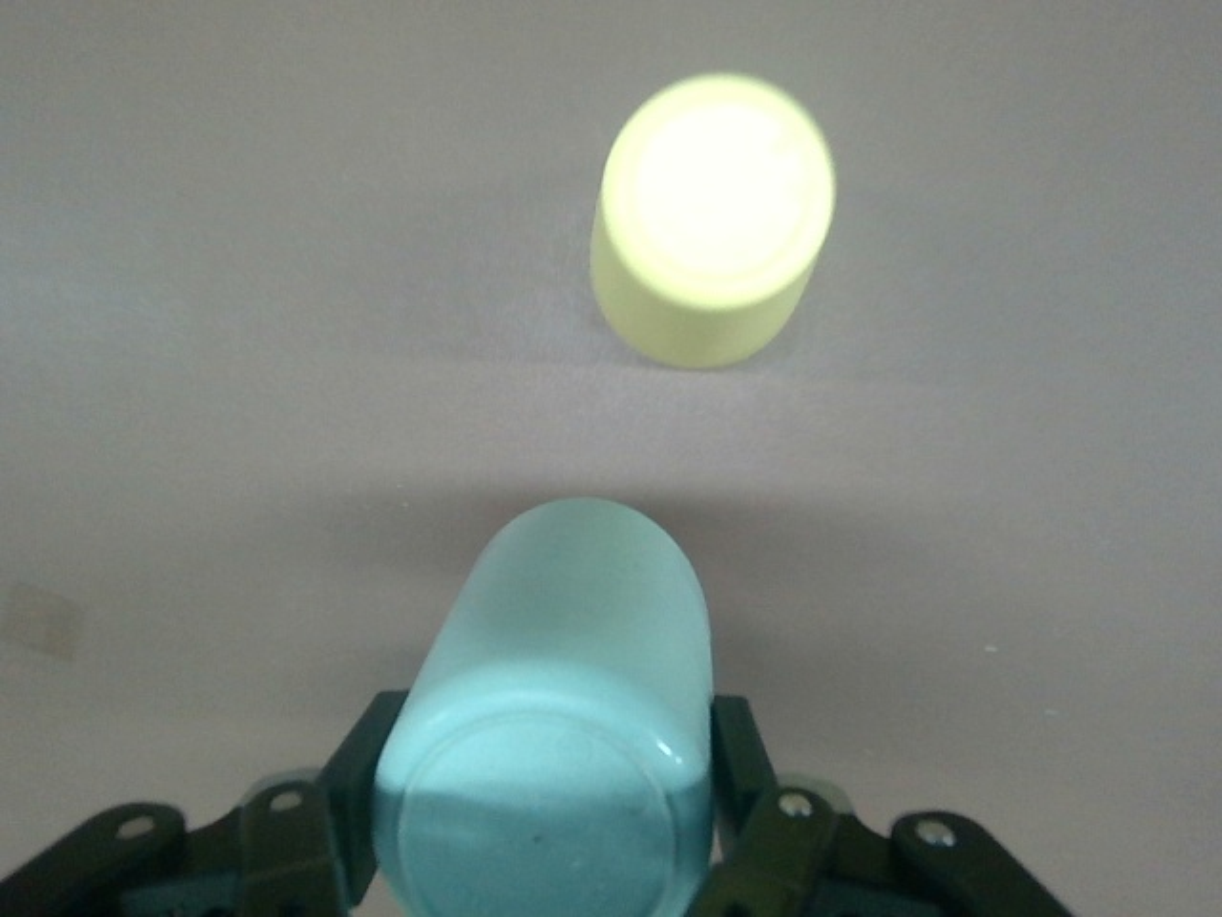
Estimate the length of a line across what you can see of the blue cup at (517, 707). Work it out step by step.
True size ≈ 5.2 cm
Edge pixels: (403, 707), (707, 707)
Size in pixels = 707 - 403 = 304 px
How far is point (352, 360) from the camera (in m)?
0.268
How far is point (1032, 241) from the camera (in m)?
0.256
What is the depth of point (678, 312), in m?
0.193
